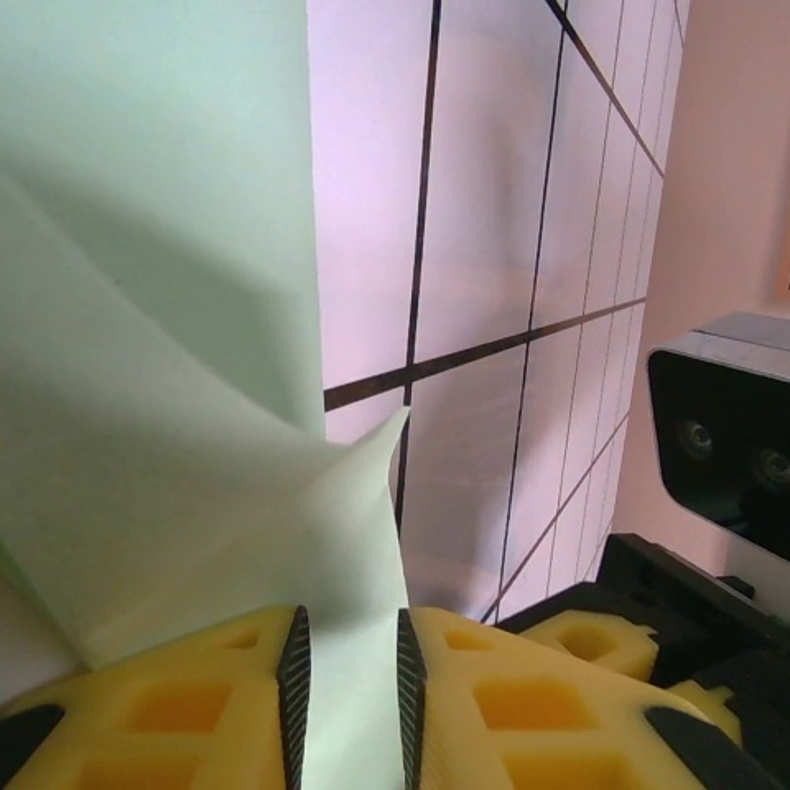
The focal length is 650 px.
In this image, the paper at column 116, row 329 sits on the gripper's left.
